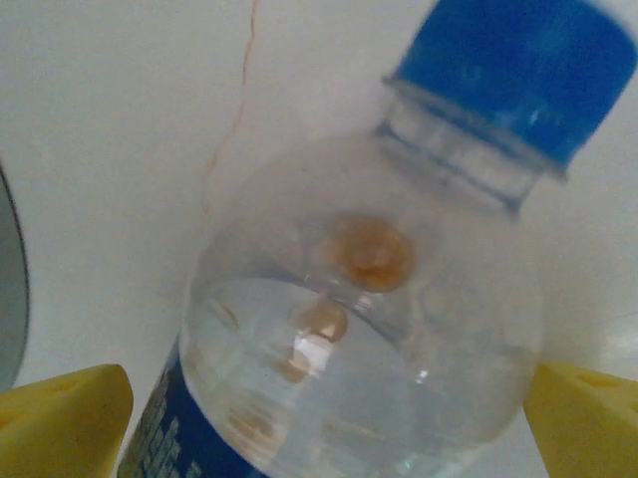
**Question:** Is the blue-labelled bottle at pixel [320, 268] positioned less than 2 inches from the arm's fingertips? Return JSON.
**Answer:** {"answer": true}

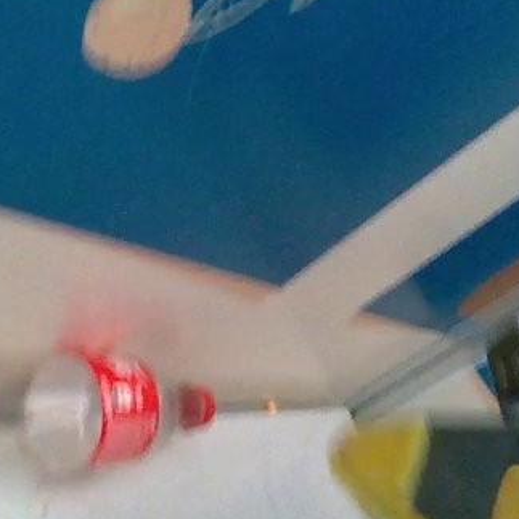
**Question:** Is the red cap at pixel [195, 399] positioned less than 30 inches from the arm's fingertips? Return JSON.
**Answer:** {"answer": true}

